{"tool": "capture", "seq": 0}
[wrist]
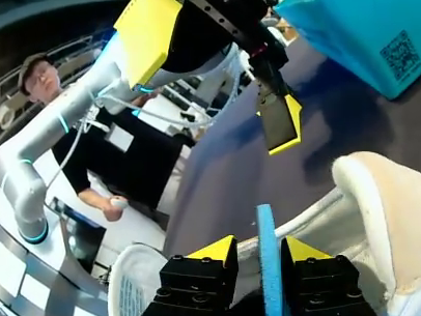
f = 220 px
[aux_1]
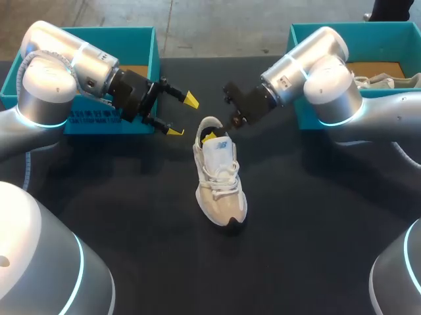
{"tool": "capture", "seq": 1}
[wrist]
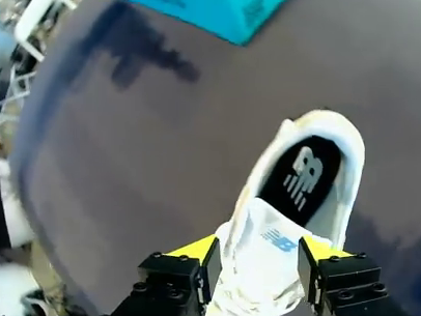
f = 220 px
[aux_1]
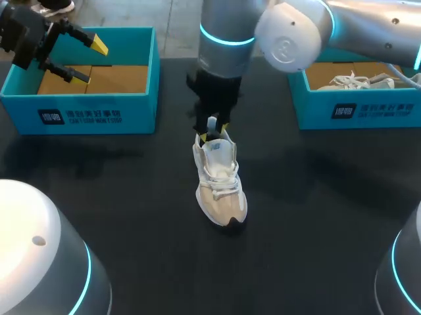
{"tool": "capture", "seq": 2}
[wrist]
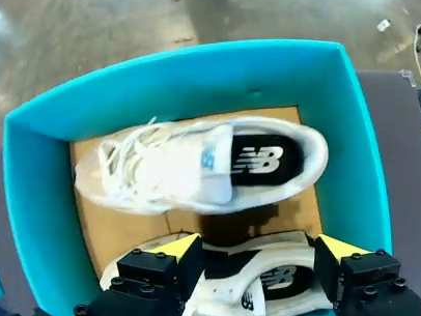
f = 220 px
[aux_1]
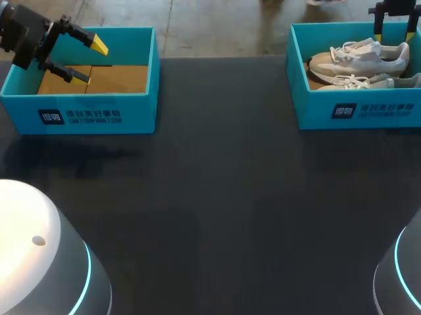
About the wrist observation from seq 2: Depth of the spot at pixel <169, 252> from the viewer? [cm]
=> The photo places the spot at pixel <169, 252> at a depth of 9.0 centimeters.
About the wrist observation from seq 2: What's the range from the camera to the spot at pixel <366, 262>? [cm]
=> The spot at pixel <366, 262> sits 6.1 centimeters from the camera.
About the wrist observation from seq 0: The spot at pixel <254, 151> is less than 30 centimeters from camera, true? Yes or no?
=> No
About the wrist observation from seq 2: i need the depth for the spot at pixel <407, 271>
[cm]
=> In camera coordinates, the spot at pixel <407, 271> has a depth of 25.6 centimeters.
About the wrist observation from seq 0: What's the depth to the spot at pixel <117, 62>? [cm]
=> The camera's distance to the spot at pixel <117, 62> comes out to 56.8 centimeters.
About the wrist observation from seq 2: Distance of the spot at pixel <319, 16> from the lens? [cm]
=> The camera is separated from the spot at pixel <319, 16> by 119.1 centimeters.
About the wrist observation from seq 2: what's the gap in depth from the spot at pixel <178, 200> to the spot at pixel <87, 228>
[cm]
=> The distance from the camera to the spot at pixel <87, 228> exceeds that to the spot at pixel <178, 200> by 10.5 centimeters.
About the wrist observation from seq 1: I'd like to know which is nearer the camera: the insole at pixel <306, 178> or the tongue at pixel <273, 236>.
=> Depth-wise, of the insole at pixel <306, 178> and the tongue at pixel <273, 236>, the nearer is the tongue.
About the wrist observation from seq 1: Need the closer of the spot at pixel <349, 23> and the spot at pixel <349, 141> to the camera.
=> In the comparison between the spot at pixel <349, 23> and the spot at pixel <349, 141>, the closer to the camera is the spot at pixel <349, 141>.
